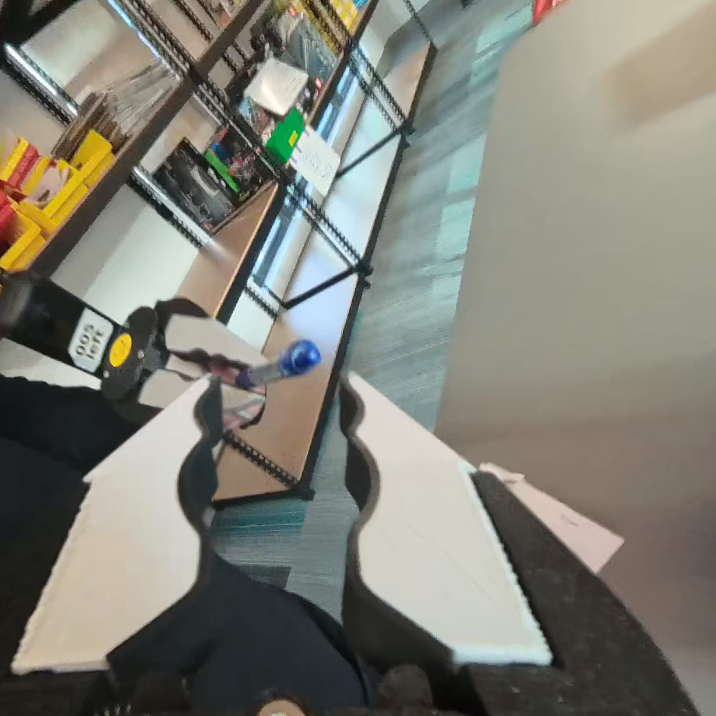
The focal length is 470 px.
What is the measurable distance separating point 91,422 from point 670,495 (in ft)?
1.539

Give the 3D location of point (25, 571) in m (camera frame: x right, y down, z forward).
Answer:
(-0.052, 0.033, 0.062)

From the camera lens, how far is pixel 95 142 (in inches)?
60.49

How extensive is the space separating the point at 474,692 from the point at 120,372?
316 mm

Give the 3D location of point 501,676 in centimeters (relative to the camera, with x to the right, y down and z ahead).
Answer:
(1.8, 4.2, 5.9)

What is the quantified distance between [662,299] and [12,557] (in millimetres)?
524

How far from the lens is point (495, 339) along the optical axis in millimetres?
567

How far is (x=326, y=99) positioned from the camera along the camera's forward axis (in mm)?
2681

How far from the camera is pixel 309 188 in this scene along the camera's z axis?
3387 millimetres

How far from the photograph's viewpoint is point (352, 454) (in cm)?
10.3

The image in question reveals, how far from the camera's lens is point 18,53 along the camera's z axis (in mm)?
1955

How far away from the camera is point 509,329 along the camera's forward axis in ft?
1.850

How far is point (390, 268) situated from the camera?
2.477 meters

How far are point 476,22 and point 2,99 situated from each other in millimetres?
3314

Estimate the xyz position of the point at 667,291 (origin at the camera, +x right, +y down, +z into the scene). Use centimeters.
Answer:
(26.4, -5.0, 47.7)

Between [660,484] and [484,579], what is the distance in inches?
14.07

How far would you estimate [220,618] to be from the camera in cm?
32.0
